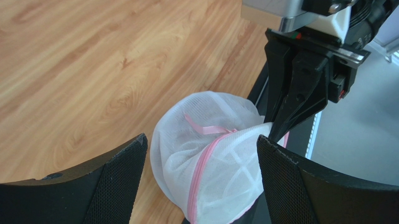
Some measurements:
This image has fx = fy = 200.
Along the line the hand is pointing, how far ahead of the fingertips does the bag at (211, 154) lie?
0.016 m
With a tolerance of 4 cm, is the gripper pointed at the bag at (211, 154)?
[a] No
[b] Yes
[a]
